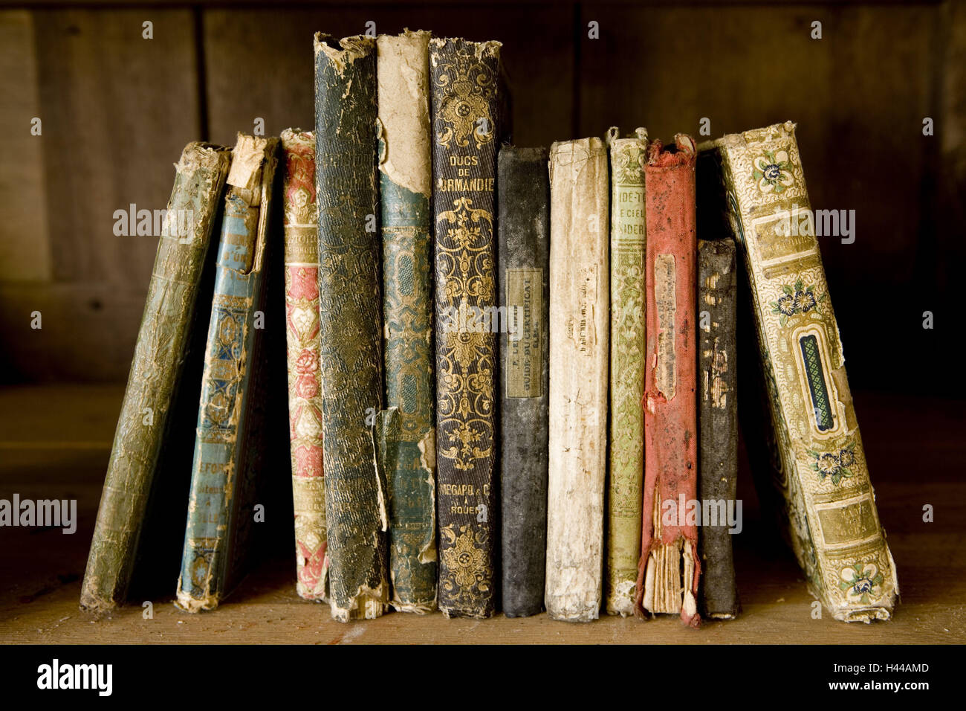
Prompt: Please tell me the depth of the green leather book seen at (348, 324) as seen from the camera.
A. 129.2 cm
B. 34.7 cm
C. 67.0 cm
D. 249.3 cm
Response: B

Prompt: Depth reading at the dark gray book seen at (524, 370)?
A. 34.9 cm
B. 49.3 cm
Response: A

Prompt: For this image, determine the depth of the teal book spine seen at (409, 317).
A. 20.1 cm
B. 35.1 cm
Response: B

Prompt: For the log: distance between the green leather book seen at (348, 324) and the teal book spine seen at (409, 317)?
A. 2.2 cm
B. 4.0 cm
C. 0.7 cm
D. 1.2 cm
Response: A

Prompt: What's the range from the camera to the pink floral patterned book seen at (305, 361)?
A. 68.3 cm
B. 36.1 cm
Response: B

